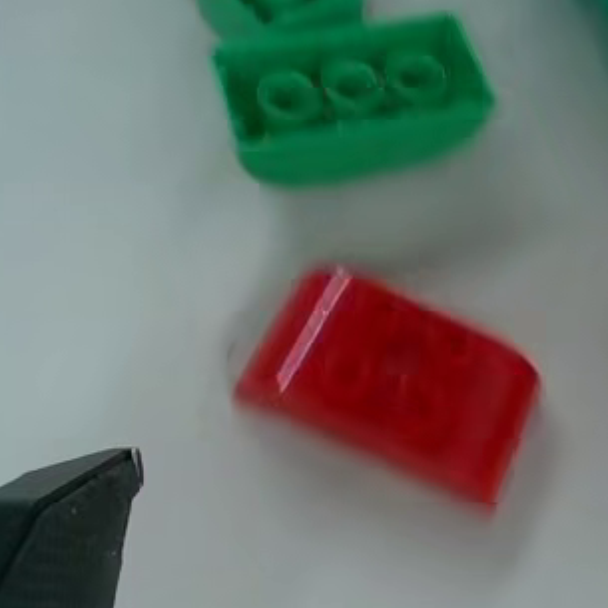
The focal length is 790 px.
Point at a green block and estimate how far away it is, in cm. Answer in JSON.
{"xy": [331, 106], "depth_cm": 18.0}
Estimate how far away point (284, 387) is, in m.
0.165
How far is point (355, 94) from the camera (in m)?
0.183
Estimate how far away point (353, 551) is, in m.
0.167
